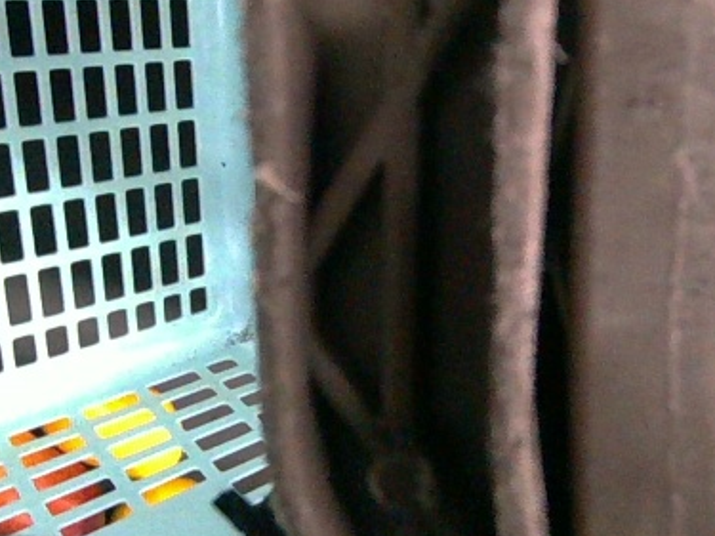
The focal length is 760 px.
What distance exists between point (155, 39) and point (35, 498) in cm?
19.0

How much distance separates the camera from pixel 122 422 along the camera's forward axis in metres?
0.33

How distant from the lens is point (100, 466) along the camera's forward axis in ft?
1.00

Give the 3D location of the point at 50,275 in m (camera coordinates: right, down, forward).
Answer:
(-0.131, 0.003, 0.329)

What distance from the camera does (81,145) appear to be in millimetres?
315

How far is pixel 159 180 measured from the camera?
0.35 m

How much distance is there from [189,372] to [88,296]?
0.193ft

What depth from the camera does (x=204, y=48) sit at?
0.34 meters

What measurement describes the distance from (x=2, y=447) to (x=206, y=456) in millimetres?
84

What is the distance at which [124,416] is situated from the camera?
0.33 metres

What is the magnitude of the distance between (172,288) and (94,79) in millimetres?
105

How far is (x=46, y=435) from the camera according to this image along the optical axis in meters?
0.32

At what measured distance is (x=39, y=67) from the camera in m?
0.30

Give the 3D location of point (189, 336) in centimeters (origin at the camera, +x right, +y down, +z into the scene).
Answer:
(-8.2, 3.3, 37.8)

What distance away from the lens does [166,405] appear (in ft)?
1.11

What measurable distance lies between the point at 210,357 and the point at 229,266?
4.5 centimetres

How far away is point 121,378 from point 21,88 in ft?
0.45

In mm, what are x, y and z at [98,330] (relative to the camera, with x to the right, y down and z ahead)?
(-116, 28, 348)
